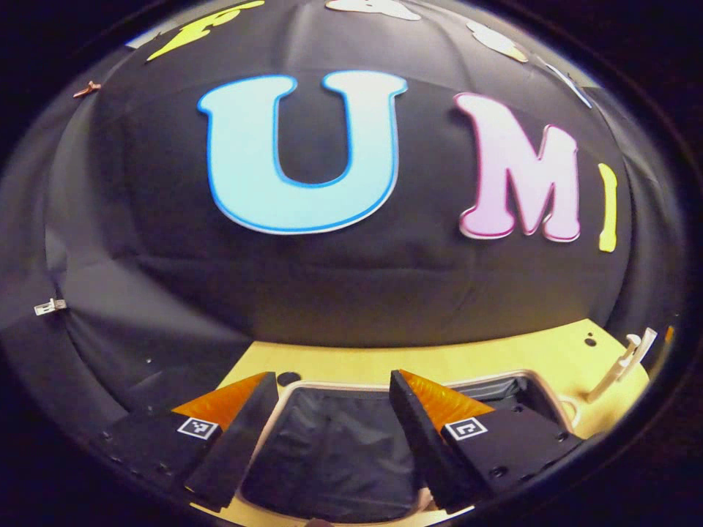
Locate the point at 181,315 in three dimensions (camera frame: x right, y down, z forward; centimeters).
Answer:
(-37.5, 13.0, 41.4)

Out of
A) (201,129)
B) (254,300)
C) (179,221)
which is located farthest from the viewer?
(254,300)

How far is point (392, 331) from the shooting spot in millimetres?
461

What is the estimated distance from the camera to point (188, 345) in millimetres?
428

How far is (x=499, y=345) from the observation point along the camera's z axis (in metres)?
0.478

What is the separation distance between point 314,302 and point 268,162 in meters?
0.278

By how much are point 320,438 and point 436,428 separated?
10.66 inches

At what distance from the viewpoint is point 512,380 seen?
0.298 m

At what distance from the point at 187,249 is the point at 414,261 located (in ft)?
1.298

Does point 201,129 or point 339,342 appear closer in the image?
point 201,129

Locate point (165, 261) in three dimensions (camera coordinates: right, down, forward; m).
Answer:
(-0.366, -0.007, 0.364)

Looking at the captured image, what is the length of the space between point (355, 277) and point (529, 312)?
43.9cm

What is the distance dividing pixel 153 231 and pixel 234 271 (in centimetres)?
20.0

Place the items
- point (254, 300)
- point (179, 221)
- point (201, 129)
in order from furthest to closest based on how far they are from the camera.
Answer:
point (254, 300) → point (179, 221) → point (201, 129)

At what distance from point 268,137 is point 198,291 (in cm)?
35.2

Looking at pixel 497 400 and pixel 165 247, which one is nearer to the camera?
pixel 497 400

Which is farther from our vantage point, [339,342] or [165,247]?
[339,342]

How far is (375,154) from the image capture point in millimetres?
290

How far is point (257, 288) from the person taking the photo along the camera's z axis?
1.310ft

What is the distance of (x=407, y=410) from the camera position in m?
0.095

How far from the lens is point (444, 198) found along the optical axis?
0.328 m

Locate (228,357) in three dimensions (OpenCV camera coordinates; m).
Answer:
(-0.300, 0.261, 0.481)

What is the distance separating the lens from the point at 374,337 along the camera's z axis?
0.473 metres
